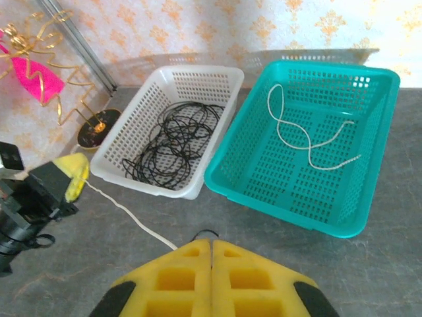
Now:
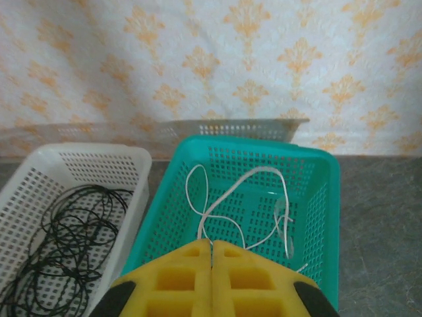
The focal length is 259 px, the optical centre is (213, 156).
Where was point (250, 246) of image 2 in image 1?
[315, 145]
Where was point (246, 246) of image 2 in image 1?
[311, 147]
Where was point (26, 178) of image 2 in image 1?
[150, 88]
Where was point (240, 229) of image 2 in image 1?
[307, 135]
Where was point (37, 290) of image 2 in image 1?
[155, 163]
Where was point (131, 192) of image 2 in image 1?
[222, 106]
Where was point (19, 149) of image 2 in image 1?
[136, 77]
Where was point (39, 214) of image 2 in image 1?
[156, 116]
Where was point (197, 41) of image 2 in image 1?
out of view
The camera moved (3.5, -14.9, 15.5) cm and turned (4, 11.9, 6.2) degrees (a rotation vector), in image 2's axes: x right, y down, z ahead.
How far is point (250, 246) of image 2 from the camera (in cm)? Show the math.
Same point in image 1: (315, 145)
Lens distortion: small
Without the rotation = (315, 145) rotated by (-4, -11.9, -6.2) degrees = (256, 156)
Shift in y = 156 - 246 = -90 px
Pixels from centre = 156 - 156 = 0 px
Depth = (focal length * move down - pixels from centre * move ahead) / shift = (259 * (-14.9) - 0 * 15.5) / (-90) = (-3859.1 - 0) / (-90) = -3859.1 / (-90) = 42.9 cm
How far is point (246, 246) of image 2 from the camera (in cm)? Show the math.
Same point in image 1: (311, 147)
Lens distortion: small
Without the rotation = (311, 147) rotated by (-4, -11.9, -6.2) degrees = (253, 158)
Shift in y = 158 - 246 = -88 px
Pixels from centre = 158 - 156 = 2 px
Depth = (focal length * move down - pixels from centre * move ahead) / shift = (259 * (-14.9) - 2 * 15.5) / (-88) = (-3859.1 - 31) / (-88) = -3890.1 / (-88) = 44.2 cm
